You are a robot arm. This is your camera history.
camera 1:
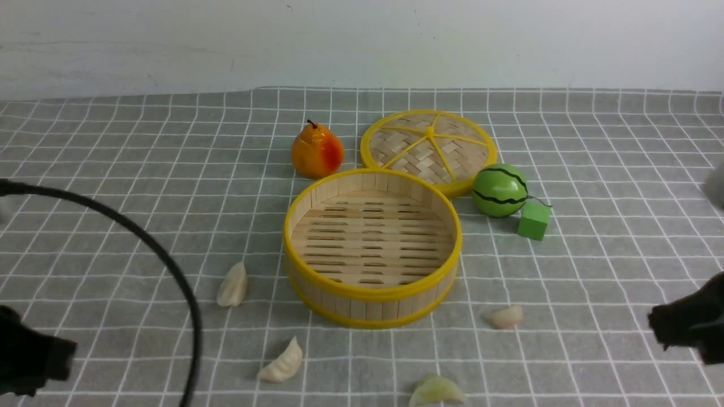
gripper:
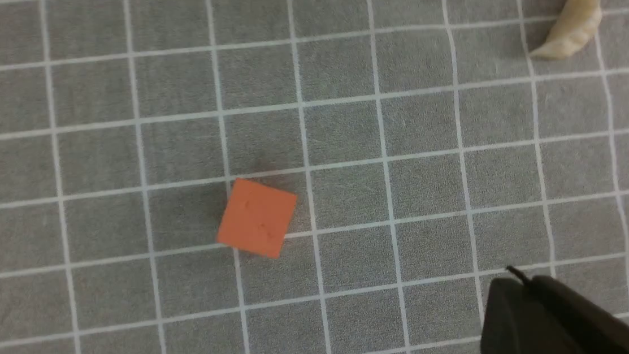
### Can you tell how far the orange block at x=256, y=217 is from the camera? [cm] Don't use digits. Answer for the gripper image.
twenty-eight centimetres

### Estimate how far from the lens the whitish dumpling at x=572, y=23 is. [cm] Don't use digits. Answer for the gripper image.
thirty-two centimetres

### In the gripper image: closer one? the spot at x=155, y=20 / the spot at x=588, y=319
the spot at x=588, y=319

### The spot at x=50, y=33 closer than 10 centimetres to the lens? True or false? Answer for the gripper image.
false

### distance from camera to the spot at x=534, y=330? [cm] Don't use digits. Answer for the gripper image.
nine centimetres

